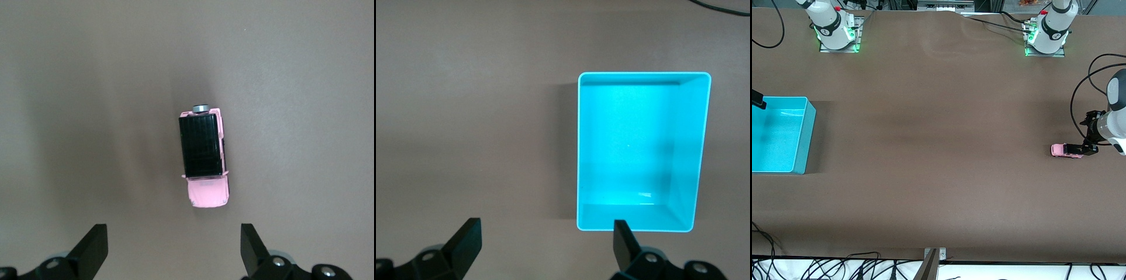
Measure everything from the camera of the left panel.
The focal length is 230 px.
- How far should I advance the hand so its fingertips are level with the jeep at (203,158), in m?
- 0.095 m.
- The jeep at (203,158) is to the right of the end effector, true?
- Yes.
